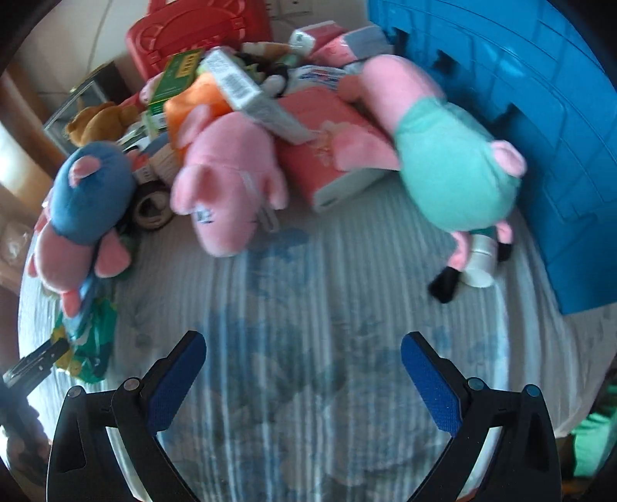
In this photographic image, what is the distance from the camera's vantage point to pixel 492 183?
0.11m

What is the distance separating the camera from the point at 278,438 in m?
0.15

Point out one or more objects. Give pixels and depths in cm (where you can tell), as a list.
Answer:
- small white bottle [480,263]: 15.6 cm
- blue crate [540,135]
- pink pig plush [228,181]: 14.0 cm

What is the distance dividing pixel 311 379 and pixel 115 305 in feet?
0.74

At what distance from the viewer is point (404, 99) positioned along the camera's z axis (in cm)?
13.8

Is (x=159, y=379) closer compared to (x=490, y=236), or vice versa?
(x=159, y=379)

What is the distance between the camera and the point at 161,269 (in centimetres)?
21.6

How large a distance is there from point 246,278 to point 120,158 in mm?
174

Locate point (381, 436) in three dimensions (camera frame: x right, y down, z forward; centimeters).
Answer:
(6.1, 13.5, 14.1)

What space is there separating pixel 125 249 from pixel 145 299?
0.187 feet

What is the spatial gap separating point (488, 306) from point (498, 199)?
4.00 inches

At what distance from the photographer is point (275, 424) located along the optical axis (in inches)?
6.07

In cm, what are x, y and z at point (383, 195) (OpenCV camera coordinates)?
(7.6, -6.3, 21.4)

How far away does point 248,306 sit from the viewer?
0.628 feet

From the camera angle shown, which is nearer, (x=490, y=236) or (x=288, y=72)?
(x=490, y=236)

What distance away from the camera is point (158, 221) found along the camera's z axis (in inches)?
8.87

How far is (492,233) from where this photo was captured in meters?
0.16

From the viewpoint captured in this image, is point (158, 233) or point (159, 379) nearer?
point (159, 379)
